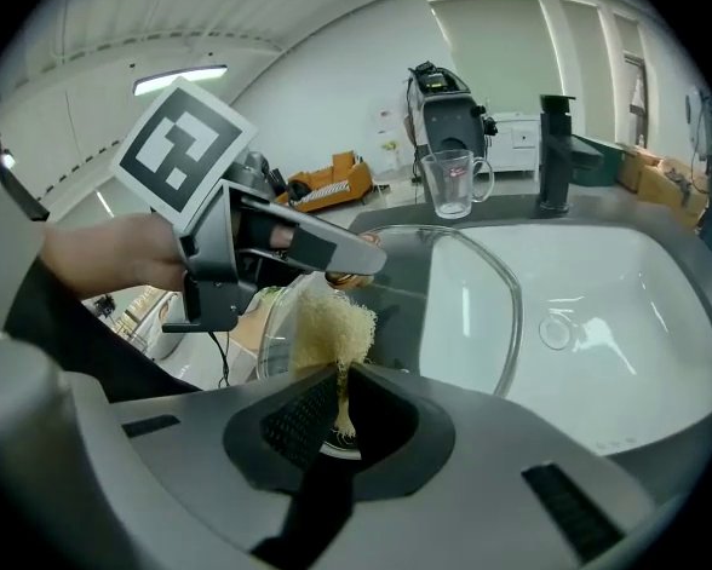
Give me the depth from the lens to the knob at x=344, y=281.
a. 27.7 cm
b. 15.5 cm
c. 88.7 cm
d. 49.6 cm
b

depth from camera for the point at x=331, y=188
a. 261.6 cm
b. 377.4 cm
a

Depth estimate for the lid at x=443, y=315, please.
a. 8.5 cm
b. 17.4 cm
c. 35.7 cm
b

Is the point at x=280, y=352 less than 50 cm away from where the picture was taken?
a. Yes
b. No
a

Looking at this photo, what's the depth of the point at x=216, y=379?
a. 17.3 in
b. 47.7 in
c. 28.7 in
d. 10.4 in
b

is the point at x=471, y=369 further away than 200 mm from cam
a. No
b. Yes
a

